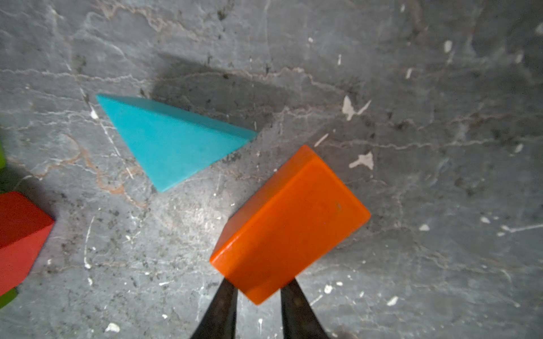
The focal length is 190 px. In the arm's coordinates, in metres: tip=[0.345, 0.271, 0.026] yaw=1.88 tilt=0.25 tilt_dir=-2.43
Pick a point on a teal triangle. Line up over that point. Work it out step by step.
Teal triangle: at (176, 140)
Spot straight below the gripper: (264, 278)
Error right in the picture ≈ -0.030 m
Error up in the picture ≈ 0.065 m
Picture right, in the arm's axes = (cos(yaw), sin(yaw)) = (cos(1.88), sin(1.88)) = (-0.304, 0.953)
Picture up, in the arm's axes = (-sin(yaw), cos(yaw)) = (-0.953, -0.304)
Move = error right * picture right + error up * picture up = -0.030 * (-0.304, 0.953) + 0.065 * (-0.953, -0.304) = (-0.053, -0.048) m
Goal = tip + move = (0.345, 0.271) + (-0.053, -0.048) = (0.292, 0.223) m
Distance to move = sqrt((-0.053)^2 + (-0.048)^2) = 0.072 m
Lined up before the move (within 0.02 m)? 0.072 >= 0.02, so no
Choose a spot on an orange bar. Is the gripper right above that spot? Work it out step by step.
Orange bar: at (304, 211)
Spot straight below the gripper: (264, 278)
Error right in the picture ≈ 0.016 m
Error up in the picture ≈ 0.042 m
Picture right, in the arm's axes = (cos(yaw), sin(yaw)) = (cos(1.88), sin(1.88)) = (-0.304, 0.953)
Picture up, in the arm's axes = (-sin(yaw), cos(yaw)) = (-0.953, -0.304)
Move = error right * picture right + error up * picture up = 0.016 * (-0.304, 0.953) + 0.042 * (-0.953, -0.304) = (-0.045, 0.002) m
Goal = tip + move = (0.345, 0.271) + (-0.045, 0.002) = (0.300, 0.273) m
Distance to move = sqrt((-0.045)^2 + 0.002^2) = 0.045 m
Lined up (within 0.02 m)? 0.045 >= 0.02, so no
